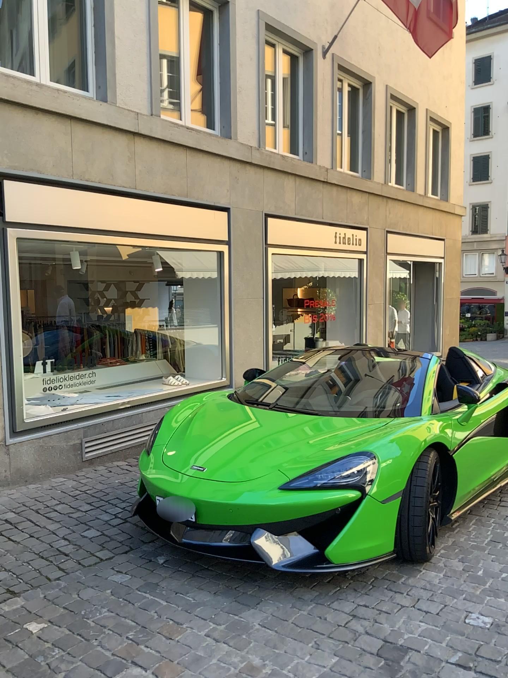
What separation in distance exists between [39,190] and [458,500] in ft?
12.4

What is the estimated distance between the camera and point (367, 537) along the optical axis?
2.84 metres

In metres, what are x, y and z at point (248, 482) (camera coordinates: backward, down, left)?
(-2.92, 0.78, 0.02)

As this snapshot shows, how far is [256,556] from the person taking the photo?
2.84 meters

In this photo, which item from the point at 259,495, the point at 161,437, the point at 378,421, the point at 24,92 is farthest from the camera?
the point at 24,92

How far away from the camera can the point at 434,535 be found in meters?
3.48

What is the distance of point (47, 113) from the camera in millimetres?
4402

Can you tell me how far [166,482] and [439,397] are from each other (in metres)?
2.39

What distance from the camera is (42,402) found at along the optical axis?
4.65 meters

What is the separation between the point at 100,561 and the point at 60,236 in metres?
2.58

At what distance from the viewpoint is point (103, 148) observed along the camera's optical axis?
4.74 metres

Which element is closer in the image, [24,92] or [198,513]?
[198,513]

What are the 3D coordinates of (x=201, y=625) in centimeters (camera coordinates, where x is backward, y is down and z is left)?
(-251, 131, 23)

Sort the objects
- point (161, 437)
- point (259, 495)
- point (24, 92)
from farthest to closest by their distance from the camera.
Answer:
point (24, 92) > point (161, 437) > point (259, 495)

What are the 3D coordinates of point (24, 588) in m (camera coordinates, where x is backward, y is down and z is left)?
(-2.90, 1.32, 1.18)

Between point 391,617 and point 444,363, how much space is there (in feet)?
7.51

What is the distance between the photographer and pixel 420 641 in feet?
7.80

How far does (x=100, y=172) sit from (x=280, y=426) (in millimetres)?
2759

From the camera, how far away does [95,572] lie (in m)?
3.06

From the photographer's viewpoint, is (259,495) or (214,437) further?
(214,437)

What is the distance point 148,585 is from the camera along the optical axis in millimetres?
2904

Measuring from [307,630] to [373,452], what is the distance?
93 centimetres
